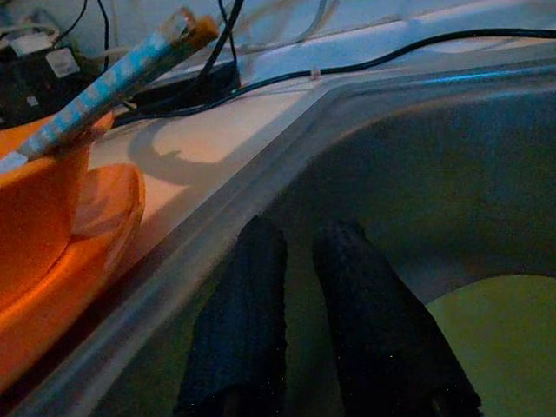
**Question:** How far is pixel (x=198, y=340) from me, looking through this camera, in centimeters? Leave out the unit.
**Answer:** 6.5

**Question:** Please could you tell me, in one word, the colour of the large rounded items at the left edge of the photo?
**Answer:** Orange

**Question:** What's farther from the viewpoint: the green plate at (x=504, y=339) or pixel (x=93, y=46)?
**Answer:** pixel (x=93, y=46)

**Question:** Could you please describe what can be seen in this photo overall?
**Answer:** Two dark gripper fingers reach over a metal sink, with a rounded yellow-green item partly visible inside it at the right. On the pale counter to the left are orange items and a blue-and-white patterned stick-like object. Dark cables run along the back of the counter.

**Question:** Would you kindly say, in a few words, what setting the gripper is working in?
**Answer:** A metal sink beside a counter

